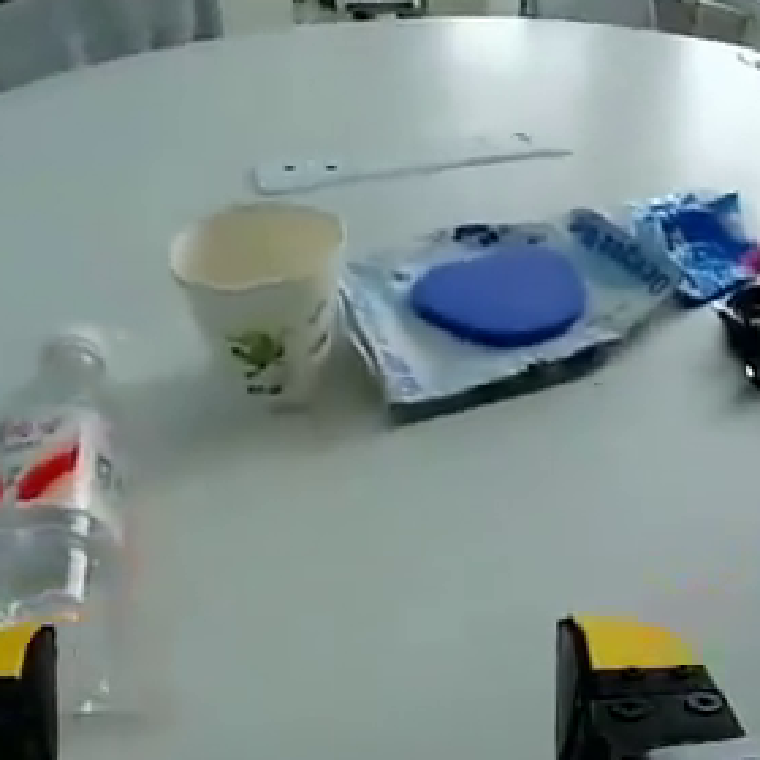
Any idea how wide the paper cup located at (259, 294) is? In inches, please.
approximately 2.5 in
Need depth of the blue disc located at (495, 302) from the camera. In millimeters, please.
approximately 302 mm
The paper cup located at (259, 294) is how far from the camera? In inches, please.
approximately 8.5 in
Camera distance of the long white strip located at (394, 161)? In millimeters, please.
approximately 449 mm
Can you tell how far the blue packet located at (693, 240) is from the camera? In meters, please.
approximately 0.339 m
